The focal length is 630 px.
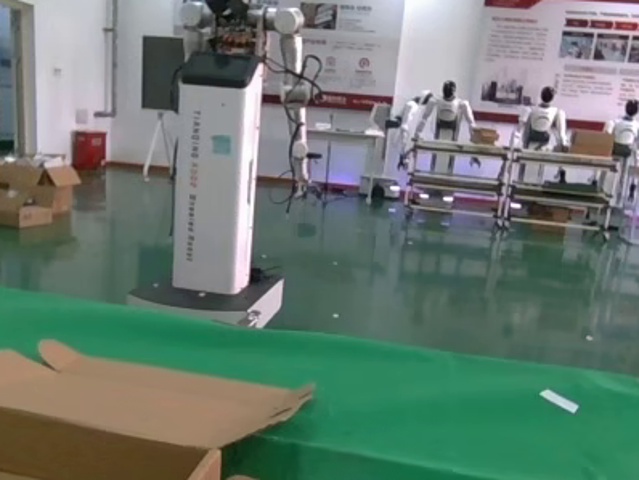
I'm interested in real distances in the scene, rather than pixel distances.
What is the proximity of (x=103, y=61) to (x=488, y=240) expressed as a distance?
4.58 m

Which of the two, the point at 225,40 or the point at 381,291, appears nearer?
the point at 225,40

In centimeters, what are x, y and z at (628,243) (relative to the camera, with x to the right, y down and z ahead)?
(265.5, 3.1, 541.5)

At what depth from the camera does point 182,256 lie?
2.63m

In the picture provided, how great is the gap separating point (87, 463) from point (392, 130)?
592.9 cm

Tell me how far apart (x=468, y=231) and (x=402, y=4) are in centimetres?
238.4

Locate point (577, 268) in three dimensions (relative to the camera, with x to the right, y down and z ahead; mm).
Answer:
(1839, 210, 4492)

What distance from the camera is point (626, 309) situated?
3694mm

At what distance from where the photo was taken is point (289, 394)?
0.60 meters

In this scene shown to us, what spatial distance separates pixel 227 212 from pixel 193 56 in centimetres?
62.9

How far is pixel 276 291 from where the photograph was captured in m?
2.87

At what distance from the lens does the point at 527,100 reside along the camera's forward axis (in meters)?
6.18

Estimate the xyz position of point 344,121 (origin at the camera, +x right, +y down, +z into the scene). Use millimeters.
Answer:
(248, -1185, 6456)

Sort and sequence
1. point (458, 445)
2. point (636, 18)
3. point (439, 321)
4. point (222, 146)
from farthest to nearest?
point (636, 18) > point (439, 321) > point (222, 146) > point (458, 445)

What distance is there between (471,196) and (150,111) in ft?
11.41

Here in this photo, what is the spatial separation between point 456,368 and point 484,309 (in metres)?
2.91

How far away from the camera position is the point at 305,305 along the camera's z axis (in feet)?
10.96

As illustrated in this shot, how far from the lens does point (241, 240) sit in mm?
2615

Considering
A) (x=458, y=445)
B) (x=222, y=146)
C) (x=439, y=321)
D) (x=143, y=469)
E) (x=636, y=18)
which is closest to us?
(x=143, y=469)

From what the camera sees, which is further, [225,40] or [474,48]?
[474,48]

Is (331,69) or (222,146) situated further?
(331,69)

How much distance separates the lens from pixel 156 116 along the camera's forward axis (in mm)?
6837

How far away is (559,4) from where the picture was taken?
6.02m
